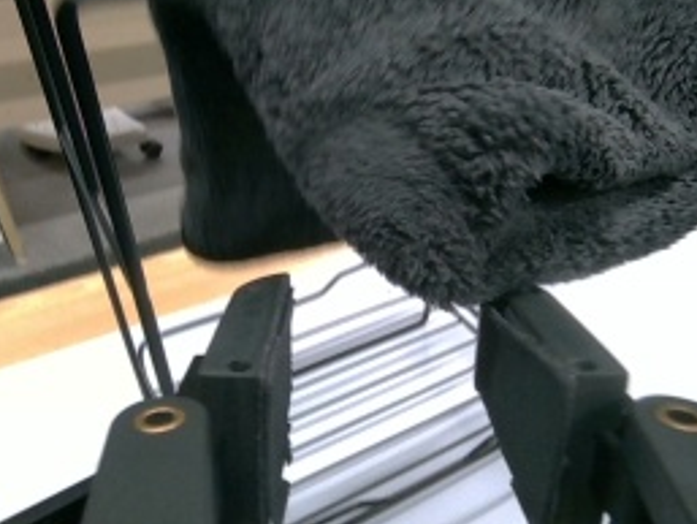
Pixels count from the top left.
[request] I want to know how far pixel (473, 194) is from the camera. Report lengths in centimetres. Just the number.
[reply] 9.3
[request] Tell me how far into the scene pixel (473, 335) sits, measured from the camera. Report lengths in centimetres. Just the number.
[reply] 41.4
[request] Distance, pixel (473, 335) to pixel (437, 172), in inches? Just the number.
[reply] 13.2
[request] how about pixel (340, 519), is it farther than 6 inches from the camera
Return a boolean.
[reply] True
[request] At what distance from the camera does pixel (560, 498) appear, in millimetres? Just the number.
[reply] 77
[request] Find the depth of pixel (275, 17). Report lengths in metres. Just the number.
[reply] 0.119
